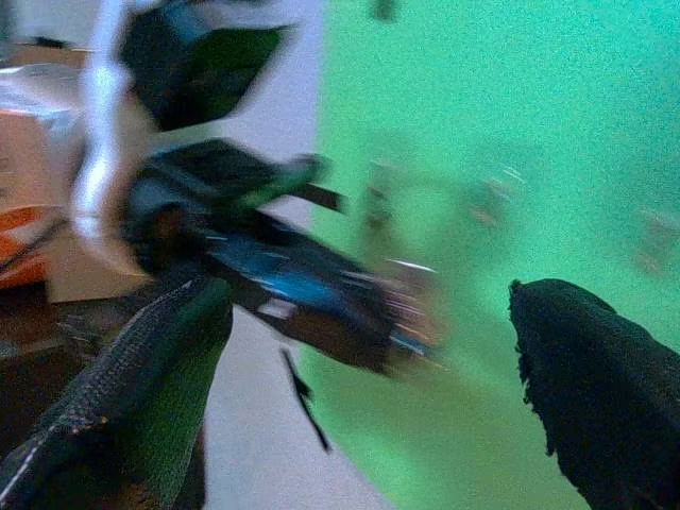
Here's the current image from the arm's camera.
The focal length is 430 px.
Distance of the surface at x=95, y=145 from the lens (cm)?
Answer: 13.9 centimeters.
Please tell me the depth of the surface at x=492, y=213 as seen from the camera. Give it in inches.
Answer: I'd say 10.3 inches.
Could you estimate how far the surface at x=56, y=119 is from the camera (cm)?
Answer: Roughly 16.3 centimeters from the viewpoint.
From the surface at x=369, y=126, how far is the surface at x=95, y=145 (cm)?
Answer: About 23.1 centimeters, straight-line.
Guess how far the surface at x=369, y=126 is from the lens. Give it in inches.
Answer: It's roughly 13.2 inches from the lens.
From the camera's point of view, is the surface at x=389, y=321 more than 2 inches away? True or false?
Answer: true
